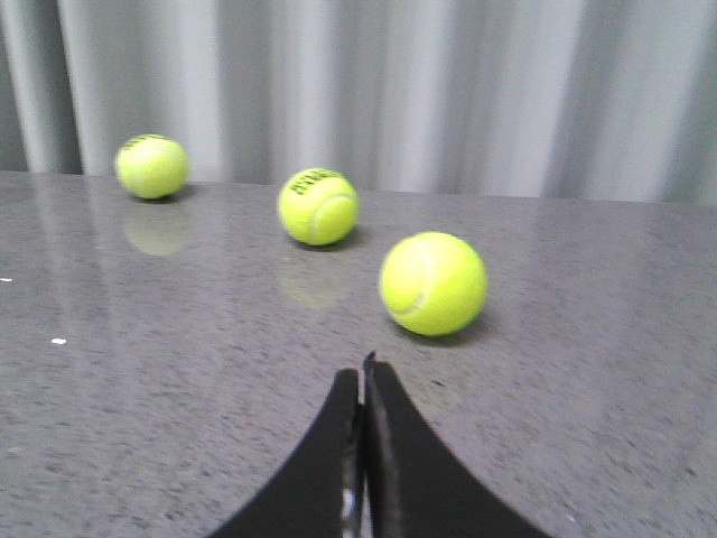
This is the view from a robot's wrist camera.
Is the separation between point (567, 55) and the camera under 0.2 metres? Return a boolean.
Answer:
false
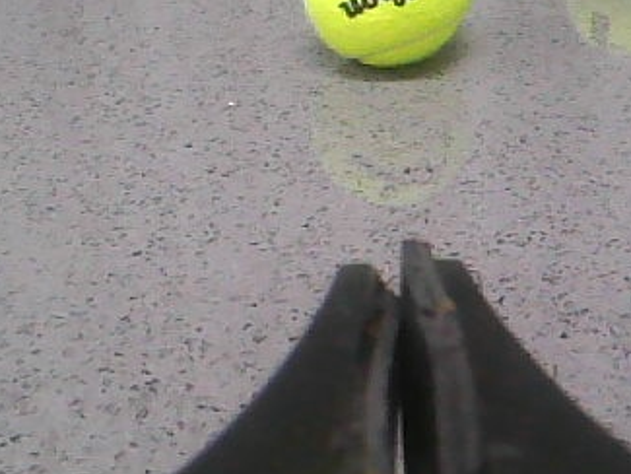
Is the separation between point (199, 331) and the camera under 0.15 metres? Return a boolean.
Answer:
false
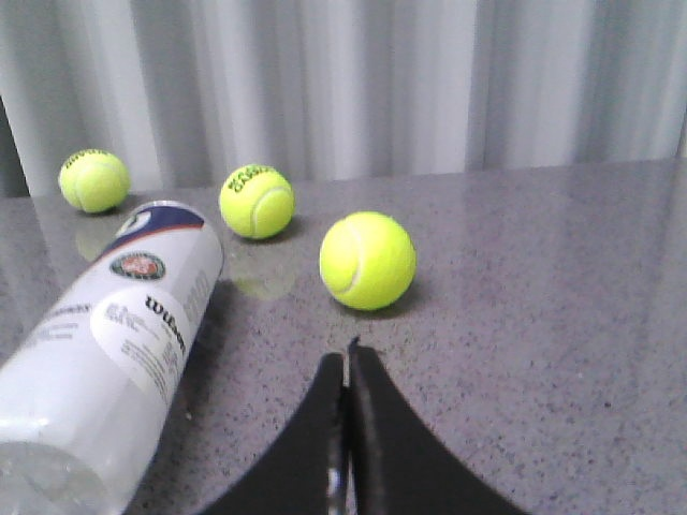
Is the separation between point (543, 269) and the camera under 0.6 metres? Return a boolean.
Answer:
true
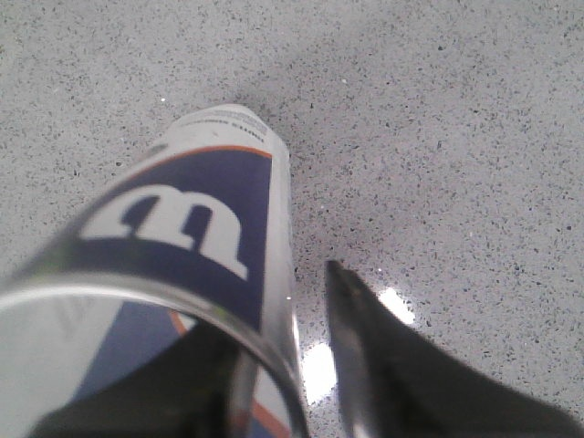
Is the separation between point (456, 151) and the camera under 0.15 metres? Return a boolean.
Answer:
false
